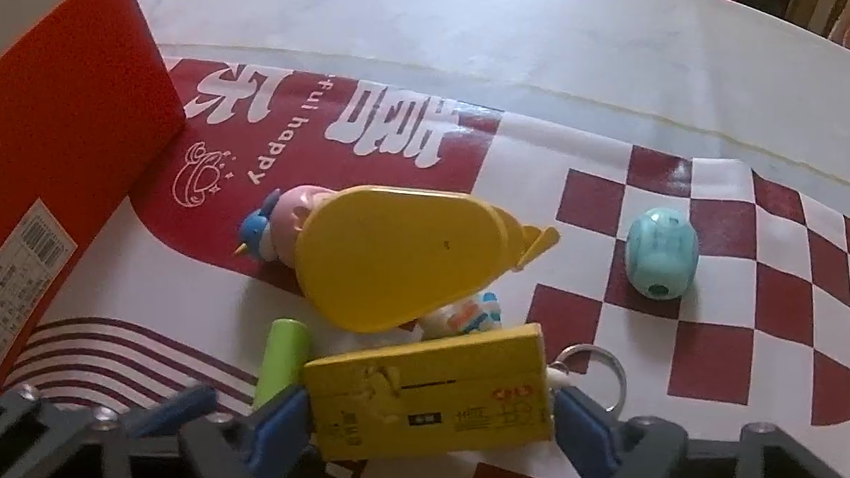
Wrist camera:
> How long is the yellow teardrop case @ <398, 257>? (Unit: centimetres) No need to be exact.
around 7 centimetres
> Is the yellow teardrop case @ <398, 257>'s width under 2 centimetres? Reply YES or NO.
NO
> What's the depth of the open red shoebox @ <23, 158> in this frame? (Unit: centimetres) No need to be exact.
The depth is 17 centimetres.
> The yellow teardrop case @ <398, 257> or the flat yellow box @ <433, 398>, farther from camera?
Probably the yellow teardrop case.
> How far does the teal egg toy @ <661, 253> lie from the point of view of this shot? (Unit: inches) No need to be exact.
7 inches, roughly.
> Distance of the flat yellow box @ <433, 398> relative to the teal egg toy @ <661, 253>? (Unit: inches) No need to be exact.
The distance is about 4 inches.
